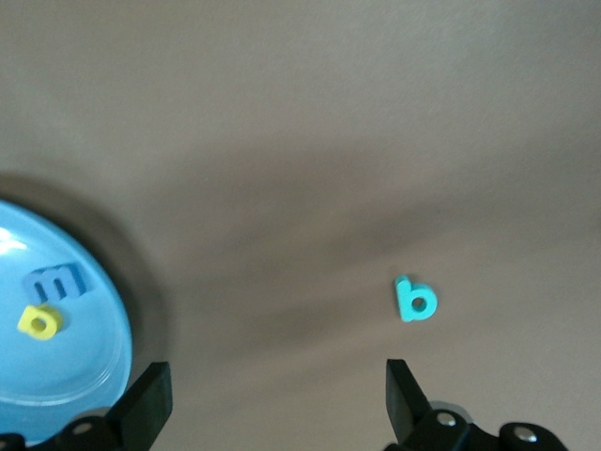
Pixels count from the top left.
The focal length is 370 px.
If the photo were rotated 180 degrees, would the teal round-bowled letter at 415,301 be to the left or right of the yellow round-bowled letter at 39,321?
Answer: left
If the gripper sweeps from the far left of the camera view to the far right, does it pass the yellow round-bowled letter at 39,321 before or after passing its current position?
Answer: before
Suppose a sheet of paper hides the photo's right half. Would most of the teal round-bowled letter at 415,301 be hidden?
Answer: yes
